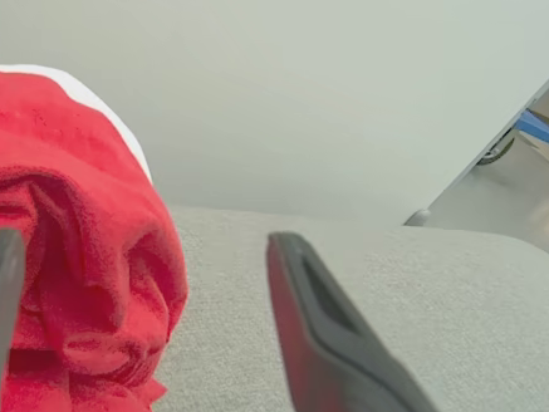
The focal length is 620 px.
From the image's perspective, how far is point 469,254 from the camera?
0.77m

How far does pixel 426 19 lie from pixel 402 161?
0.28 metres

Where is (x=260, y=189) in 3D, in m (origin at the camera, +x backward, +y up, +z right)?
(-0.943, 0.025, -0.022)

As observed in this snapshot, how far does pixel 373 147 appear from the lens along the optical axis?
102.1 cm

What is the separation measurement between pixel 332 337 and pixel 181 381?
244 mm

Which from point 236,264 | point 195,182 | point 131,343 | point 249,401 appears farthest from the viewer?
point 195,182

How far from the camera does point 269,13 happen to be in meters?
0.72

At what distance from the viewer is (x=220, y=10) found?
2.215 ft

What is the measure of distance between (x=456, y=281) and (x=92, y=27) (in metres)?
0.45

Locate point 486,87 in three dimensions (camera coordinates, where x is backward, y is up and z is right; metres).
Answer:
(-1.069, 0.187, 0.324)

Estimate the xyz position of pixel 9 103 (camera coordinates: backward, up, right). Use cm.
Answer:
(-16.1, 2.9, -7.3)

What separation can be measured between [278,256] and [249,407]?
0.25 meters

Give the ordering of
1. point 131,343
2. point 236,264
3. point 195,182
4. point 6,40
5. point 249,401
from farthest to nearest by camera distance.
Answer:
1. point 195,182
2. point 6,40
3. point 236,264
4. point 249,401
5. point 131,343

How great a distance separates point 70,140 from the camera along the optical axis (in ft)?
0.54

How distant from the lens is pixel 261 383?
351 millimetres

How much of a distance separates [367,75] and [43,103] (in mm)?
758

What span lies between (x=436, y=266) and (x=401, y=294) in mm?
126

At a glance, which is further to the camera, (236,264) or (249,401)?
(236,264)

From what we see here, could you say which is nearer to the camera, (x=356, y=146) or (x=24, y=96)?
(x=24, y=96)

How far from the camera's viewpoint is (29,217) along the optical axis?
13.6 centimetres

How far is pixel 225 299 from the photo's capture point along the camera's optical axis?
0.40 m

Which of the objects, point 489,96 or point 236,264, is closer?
point 236,264

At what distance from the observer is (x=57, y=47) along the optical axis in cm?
59.3
